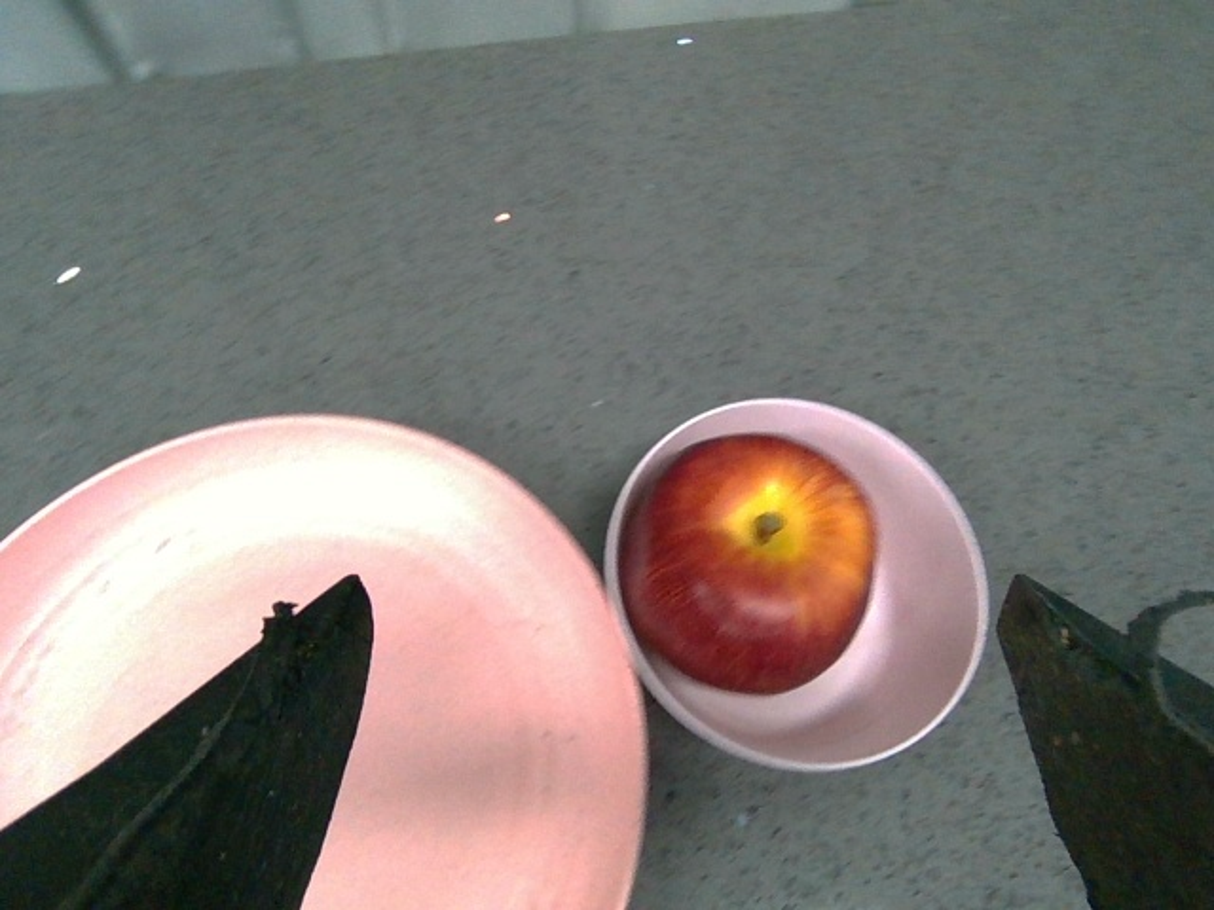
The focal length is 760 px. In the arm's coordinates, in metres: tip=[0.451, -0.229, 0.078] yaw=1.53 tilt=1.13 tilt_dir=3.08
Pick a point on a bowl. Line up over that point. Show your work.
Bowl: at (907, 664)
Where the gripper would land: (610, 814)
Error right in the image ≈ 0.097 m
Error up in the image ≈ 0.045 m
Image right, in the arm's axes = (cos(yaw), sin(yaw)) = (cos(1.53), sin(1.53)) = (0.041, 0.999)
Image up, in the arm's axes = (-sin(yaw), cos(yaw)) = (-0.999, 0.041)
Move = error right · image right + error up · image up = 0.097 · (0.041, 0.999) + 0.045 · (-0.999, 0.041) = (-0.041, 0.099) m
Goal = tip + move = (0.451, -0.229) + (-0.041, 0.099) = (0.410, -0.130) m
Distance to move = √((-0.041)² + 0.099²) = 0.107 m
Lined up already (within 0.02 m)? 0.107 ≥ 0.02, so no
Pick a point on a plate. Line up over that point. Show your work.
Plate: at (496, 782)
Where the gripper would land: (610, 814)
Error right in the image ≈ -0.035 m
Error up in the image ≈ 0.011 m
Image right, in the arm's axes = (cos(yaw), sin(yaw)) = (cos(1.53), sin(1.53)) = (0.041, 0.999)
Image up, in the arm's axes = (-sin(yaw), cos(yaw)) = (-0.999, 0.041)
Move = error right · image right + error up · image up = -0.035 · (0.041, 0.999) + 0.011 · (-0.999, 0.041) = (-0.012, -0.035) m
Goal = tip + move = (0.451, -0.229) + (-0.012, -0.035) = (0.439, -0.264) m
Distance to move = √((-0.012)² + (-0.035)²) = 0.037 m
Lined up already (within 0.02 m)? 0.037 ≥ 0.02, so no
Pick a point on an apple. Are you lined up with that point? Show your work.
Apple: at (748, 545)
Where the gripper would land: (610, 814)
Error right in the image ≈ 0.036 m
Error up in the image ≈ 0.061 m
Image right, in the arm's axes = (cos(yaw), sin(yaw)) = (cos(1.53), sin(1.53)) = (0.041, 0.999)
Image up, in the arm's axes = (-sin(yaw), cos(yaw)) = (-0.999, 0.041)
Move = error right · image right + error up · image up = 0.036 · (0.041, 0.999) + 0.061 · (-0.999, 0.041) = (-0.059, 0.038) m
Goal = tip + move = (0.451, -0.229) + (-0.059, 0.038) = (0.392, -0.191) m
Distance to move = √((-0.059)² + 0.038²) = 0.070 m
Lined up (within 0.02 m)? 0.070 ≥ 0.02, so no
